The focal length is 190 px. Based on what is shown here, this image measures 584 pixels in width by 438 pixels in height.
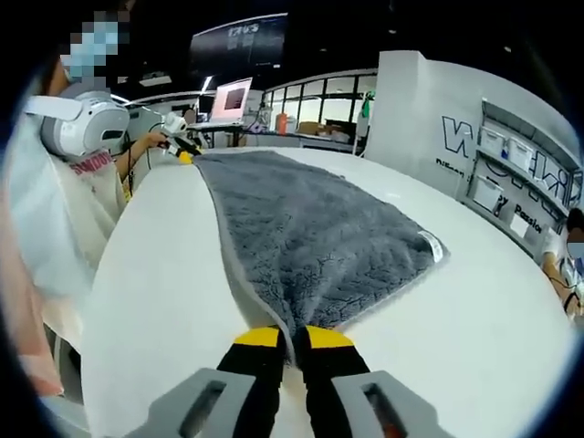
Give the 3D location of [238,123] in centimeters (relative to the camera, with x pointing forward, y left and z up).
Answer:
(77.5, 25.6, 52.3)

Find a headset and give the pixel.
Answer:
(77, 129)

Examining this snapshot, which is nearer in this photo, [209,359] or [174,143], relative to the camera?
[209,359]

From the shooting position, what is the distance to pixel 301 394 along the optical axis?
82 millimetres

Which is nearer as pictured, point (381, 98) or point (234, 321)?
point (234, 321)

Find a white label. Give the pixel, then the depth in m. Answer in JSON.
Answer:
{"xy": [435, 248], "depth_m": 0.209}

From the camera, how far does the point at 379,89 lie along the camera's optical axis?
2151mm

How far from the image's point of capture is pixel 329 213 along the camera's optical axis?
259 mm

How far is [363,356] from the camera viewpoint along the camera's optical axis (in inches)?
4.23

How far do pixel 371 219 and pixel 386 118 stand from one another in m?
2.938

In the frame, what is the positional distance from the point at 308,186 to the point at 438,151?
269.2 centimetres

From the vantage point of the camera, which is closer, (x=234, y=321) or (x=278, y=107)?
(x=234, y=321)

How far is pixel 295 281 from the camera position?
14.5cm

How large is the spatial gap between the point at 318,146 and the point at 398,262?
2.539 meters

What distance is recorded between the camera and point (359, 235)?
220 millimetres

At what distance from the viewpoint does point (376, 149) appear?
254.2 cm

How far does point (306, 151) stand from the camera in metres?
0.947

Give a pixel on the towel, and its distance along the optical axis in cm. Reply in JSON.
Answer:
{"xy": [310, 228], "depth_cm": 21.9}

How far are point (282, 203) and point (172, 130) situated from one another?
1.686ft

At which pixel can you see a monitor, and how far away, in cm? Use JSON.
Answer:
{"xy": [230, 96], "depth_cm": 79.3}

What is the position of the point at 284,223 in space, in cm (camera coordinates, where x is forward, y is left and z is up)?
(21.7, 1.0, 1.2)
